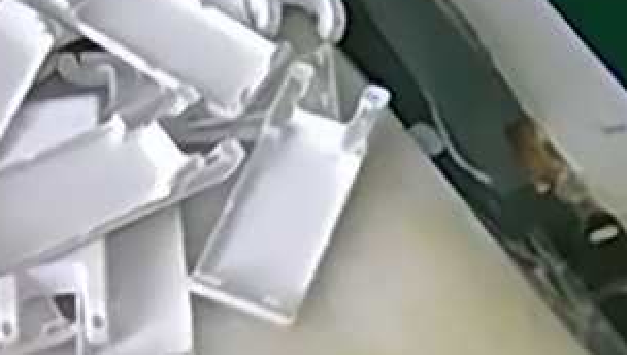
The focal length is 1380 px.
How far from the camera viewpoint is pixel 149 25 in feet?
1.697

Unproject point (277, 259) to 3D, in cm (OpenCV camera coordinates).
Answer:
(-1.3, 2.8, 48.1)

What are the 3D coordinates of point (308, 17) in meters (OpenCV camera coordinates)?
(-0.002, -0.064, 0.555)

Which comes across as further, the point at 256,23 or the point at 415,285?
the point at 256,23

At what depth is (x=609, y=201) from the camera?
526 mm

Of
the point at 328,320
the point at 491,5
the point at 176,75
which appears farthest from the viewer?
the point at 491,5

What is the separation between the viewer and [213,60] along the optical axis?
51.9cm

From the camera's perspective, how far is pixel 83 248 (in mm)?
461

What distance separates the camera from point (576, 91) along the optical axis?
551 millimetres

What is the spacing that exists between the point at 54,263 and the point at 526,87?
0.201 meters

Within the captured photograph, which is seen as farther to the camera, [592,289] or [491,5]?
[491,5]

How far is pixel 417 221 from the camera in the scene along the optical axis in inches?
19.25

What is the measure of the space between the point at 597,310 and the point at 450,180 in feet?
0.237

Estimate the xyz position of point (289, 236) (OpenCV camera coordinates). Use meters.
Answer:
(-0.008, 0.021, 0.486)

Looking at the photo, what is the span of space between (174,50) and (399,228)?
109 millimetres

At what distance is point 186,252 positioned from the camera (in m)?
0.476

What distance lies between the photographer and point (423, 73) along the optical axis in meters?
0.556

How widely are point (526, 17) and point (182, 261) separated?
0.186 meters

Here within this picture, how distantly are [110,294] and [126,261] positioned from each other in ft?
0.045

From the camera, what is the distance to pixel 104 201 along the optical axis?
1.548 ft

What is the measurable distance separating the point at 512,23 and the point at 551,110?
0.139 feet

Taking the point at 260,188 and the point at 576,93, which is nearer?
the point at 260,188

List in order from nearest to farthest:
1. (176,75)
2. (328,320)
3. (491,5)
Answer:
(328,320), (176,75), (491,5)
